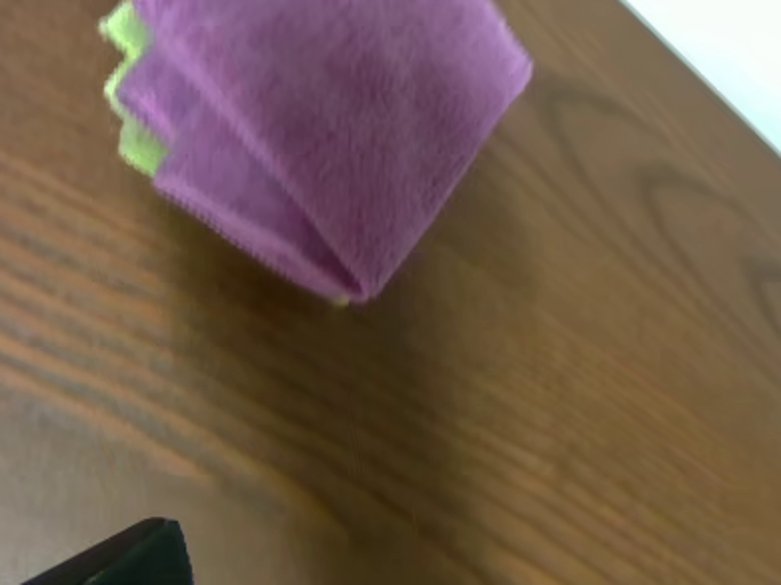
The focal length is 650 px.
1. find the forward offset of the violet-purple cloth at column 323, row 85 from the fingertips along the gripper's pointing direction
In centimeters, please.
15.9 centimeters
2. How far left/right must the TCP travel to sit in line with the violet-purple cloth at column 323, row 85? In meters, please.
left 0.053 meters
